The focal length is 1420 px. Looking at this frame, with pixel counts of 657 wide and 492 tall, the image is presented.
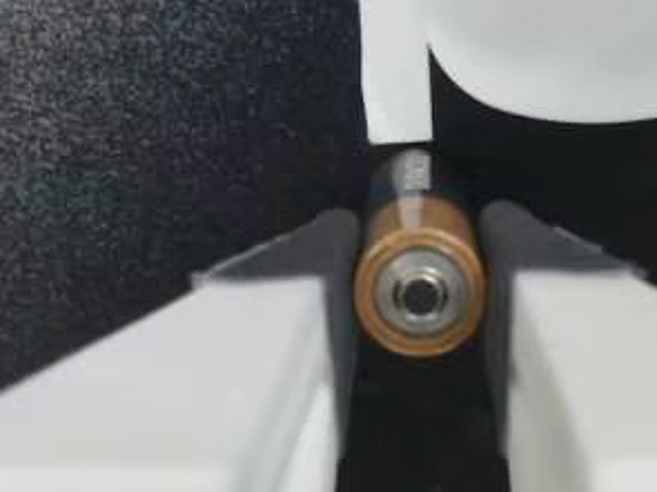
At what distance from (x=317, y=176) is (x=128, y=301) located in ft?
0.10

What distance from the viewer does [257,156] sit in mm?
190

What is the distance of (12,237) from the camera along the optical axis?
0.20 meters

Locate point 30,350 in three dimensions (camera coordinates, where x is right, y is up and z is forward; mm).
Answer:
(-41, -15, 199)

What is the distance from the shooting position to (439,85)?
0.611ft

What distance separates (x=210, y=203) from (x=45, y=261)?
0.02 meters

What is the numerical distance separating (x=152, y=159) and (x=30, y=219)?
0.02 meters

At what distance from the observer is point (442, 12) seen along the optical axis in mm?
170

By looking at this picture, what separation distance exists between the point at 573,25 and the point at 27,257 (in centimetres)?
8.1

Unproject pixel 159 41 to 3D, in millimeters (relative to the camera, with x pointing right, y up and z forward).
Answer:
(-22, 27, 187)

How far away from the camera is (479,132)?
18.7cm

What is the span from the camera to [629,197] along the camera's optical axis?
18.8 centimetres

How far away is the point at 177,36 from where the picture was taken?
0.19 metres

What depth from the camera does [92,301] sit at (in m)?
0.20

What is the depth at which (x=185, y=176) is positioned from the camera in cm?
19.1

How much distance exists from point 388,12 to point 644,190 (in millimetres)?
41

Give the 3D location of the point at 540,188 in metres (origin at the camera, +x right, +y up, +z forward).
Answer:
(0.028, 0.008, 0.188)

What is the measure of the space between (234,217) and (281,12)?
2.8 cm
